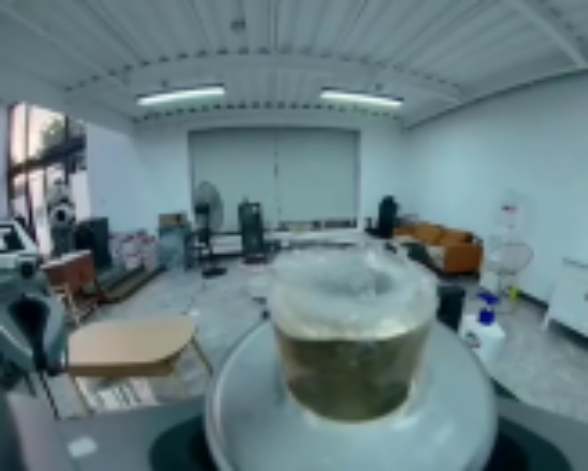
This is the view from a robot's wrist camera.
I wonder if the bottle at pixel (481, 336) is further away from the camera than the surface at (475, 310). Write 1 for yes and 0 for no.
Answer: 0
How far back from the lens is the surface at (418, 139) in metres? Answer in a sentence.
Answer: Its depth is about 4.27 metres.
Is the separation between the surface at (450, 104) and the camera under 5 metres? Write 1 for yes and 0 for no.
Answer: 1
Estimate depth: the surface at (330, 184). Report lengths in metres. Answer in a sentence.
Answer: I'd estimate 5.19 metres.
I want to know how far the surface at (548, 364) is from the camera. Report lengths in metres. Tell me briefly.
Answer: 0.82 metres, roughly.
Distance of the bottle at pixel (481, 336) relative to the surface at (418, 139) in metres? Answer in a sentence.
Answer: I get 5.09 metres.
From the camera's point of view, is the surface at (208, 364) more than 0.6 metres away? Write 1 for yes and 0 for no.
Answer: 1
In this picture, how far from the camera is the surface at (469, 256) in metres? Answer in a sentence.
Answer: The surface at (469, 256) sits about 2.57 metres away.
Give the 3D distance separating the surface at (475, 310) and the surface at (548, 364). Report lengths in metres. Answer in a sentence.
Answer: My estimate is 0.97 metres.
